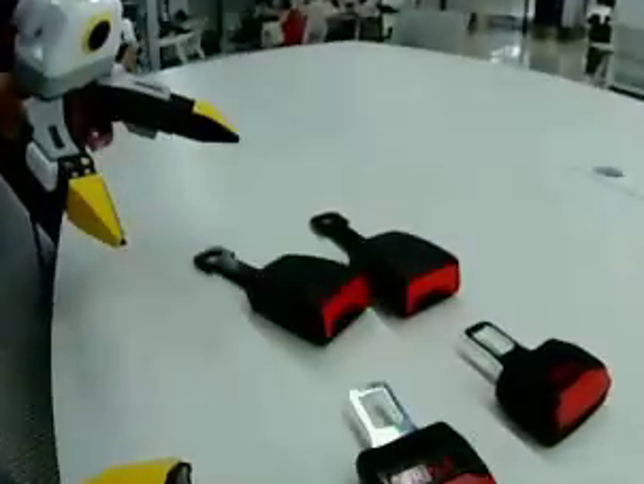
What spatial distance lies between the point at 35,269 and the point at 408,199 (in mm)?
388

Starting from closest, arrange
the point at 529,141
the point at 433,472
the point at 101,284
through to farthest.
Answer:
the point at 433,472
the point at 101,284
the point at 529,141

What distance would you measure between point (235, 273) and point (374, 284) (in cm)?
11.3

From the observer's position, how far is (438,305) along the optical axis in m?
0.304

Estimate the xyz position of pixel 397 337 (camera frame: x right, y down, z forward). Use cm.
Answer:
(4.7, 6.1, 28.1)

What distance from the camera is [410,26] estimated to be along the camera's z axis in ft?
6.100

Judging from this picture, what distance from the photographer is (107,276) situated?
37.3cm

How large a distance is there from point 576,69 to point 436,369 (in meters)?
5.279

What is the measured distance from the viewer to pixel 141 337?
0.987ft

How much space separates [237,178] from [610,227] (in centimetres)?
41.7

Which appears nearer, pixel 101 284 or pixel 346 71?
pixel 101 284

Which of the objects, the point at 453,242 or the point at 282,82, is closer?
the point at 453,242

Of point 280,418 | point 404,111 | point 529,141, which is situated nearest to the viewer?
point 280,418

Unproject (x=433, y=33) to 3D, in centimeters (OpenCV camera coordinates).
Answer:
(45.4, -92.6, 180.2)

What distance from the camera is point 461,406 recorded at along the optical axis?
0.228 meters

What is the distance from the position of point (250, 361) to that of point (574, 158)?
505 mm

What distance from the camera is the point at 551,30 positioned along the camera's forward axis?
15.645 ft

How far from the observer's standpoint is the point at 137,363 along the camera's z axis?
0.914 feet

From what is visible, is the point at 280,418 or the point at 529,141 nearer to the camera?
the point at 280,418

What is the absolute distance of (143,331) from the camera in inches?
12.07

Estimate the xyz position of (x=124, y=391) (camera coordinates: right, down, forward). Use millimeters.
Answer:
(-129, 91, 258)

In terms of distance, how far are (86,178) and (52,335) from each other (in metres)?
0.139

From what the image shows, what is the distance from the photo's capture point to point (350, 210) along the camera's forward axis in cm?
43.9
